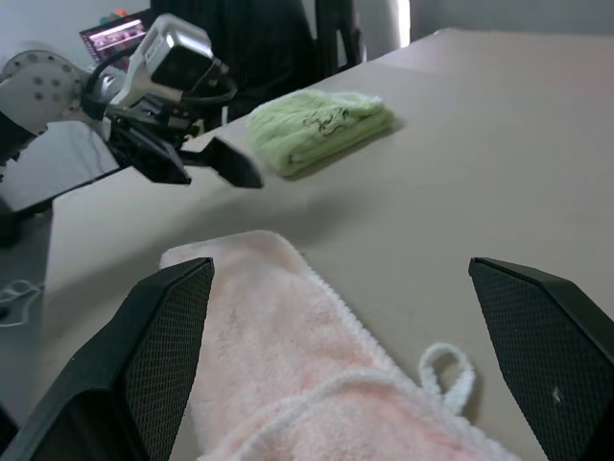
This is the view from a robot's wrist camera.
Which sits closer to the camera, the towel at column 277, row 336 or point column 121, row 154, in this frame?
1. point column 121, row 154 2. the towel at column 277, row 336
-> 2
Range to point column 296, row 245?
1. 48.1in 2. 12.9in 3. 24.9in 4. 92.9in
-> 2
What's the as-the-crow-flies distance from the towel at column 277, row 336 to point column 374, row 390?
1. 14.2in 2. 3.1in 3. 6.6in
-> 2
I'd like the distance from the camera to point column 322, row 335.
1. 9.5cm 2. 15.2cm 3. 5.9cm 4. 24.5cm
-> 4
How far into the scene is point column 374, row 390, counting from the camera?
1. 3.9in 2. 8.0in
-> 2
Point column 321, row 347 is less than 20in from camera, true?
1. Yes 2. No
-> 1
